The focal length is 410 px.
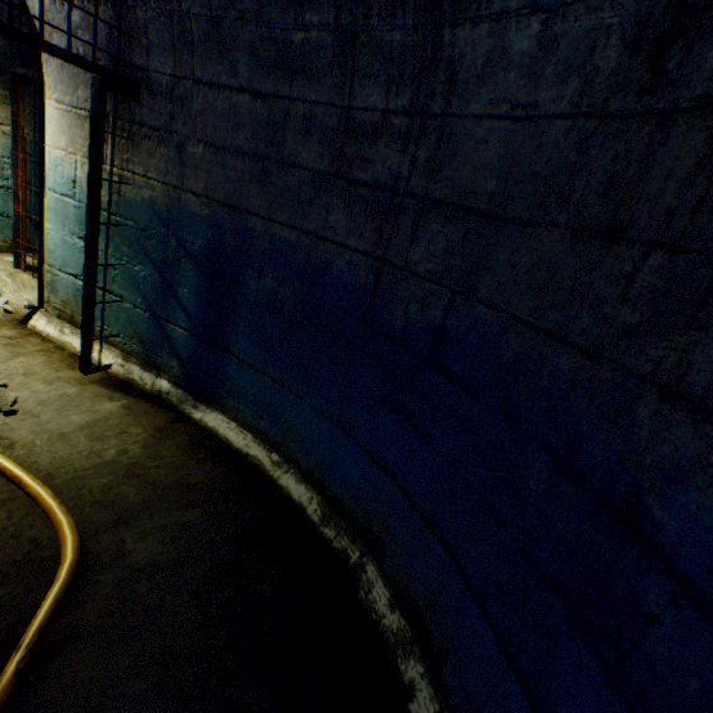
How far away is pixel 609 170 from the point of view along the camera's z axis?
1.28 metres

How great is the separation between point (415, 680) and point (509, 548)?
2.62 ft

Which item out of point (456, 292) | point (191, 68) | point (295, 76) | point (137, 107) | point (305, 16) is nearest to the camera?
point (456, 292)

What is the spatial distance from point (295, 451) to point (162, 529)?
885 millimetres

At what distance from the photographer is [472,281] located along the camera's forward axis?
5.67ft

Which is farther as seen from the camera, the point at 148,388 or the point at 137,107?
the point at 148,388

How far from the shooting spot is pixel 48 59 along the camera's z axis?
3.09 metres

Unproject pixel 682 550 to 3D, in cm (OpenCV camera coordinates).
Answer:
(72, 43, 92)

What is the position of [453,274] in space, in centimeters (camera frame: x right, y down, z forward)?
(42, -35, 181)

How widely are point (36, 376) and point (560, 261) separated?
3.59 metres

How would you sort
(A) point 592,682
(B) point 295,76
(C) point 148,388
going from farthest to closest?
1. (C) point 148,388
2. (B) point 295,76
3. (A) point 592,682

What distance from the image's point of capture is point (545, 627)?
4.08 ft

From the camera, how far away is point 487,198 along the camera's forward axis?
5.52ft

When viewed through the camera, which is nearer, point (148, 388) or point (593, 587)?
point (593, 587)

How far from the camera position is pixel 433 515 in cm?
182

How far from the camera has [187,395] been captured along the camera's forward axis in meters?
3.21

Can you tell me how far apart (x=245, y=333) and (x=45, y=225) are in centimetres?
229

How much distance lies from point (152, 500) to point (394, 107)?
7.99 ft

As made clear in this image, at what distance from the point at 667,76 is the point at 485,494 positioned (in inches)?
55.0

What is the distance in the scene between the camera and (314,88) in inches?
88.6

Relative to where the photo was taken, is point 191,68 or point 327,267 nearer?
point 327,267

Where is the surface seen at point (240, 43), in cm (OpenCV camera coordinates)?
(-68, -181, 240)

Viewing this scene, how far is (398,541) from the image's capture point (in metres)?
2.02
